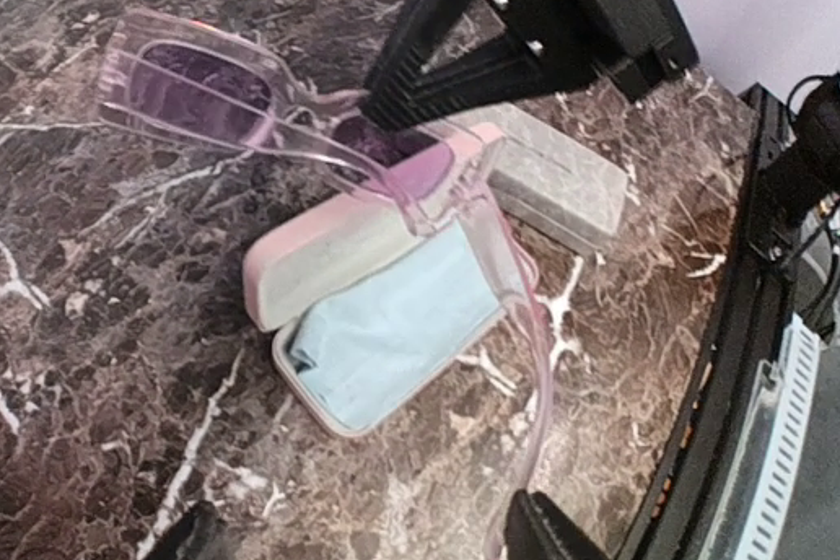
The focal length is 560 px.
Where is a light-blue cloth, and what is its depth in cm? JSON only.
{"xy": [398, 326], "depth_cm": 30.8}
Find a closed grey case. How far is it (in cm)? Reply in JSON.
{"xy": [567, 179], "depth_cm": 35.4}
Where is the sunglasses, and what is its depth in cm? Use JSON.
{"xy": [275, 122], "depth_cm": 19.1}
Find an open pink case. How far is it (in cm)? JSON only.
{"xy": [328, 272], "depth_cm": 27.2}
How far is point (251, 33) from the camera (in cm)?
42.5
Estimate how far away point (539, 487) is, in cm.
27.6
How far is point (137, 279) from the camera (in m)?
0.30
